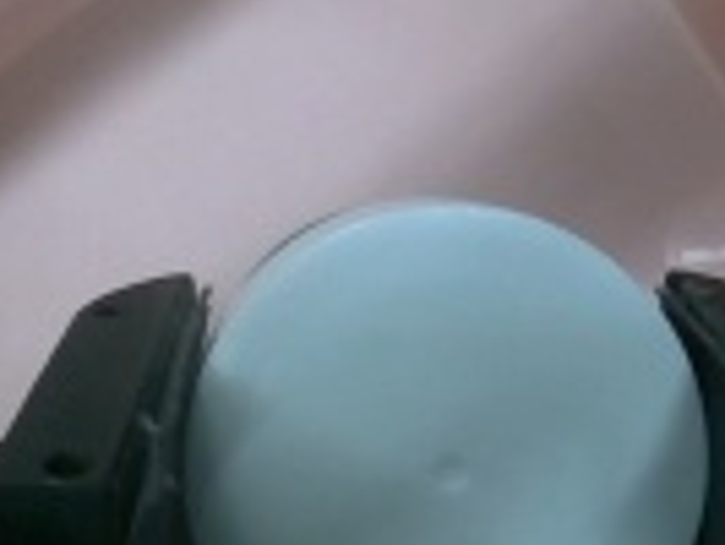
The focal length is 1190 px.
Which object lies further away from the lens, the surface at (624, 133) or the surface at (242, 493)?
The surface at (624, 133)
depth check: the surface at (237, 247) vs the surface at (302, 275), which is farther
The surface at (237, 247)
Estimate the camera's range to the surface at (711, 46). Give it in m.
0.253 m
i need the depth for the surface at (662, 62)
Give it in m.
0.255 m
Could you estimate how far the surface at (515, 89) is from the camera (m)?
0.250 m
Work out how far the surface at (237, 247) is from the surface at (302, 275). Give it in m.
0.163 m
